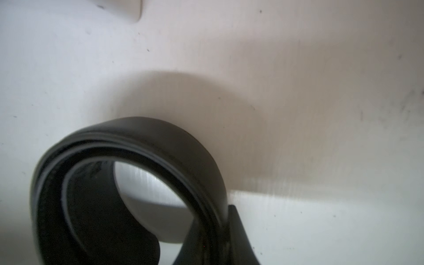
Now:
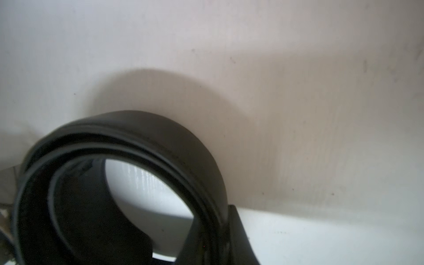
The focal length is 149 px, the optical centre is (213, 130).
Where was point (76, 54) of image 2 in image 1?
[113, 99]
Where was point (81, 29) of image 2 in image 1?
[119, 79]
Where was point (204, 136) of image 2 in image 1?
[224, 167]
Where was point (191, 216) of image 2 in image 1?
hidden
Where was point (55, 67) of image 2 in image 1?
[92, 109]
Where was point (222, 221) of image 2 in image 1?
on the gripper
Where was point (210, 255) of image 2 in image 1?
on the gripper
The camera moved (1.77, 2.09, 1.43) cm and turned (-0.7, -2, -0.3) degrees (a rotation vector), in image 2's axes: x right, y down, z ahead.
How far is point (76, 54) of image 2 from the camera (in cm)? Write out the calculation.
In image 1: (113, 99)
Lens distortion: small, but non-square pixels can throw off triangulation
Depth by eye ≈ 8.9 cm
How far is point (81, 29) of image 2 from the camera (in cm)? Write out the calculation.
In image 1: (119, 79)
Lens distortion: small, but non-square pixels can throw off triangulation
Depth by eye ≈ 8.5 cm
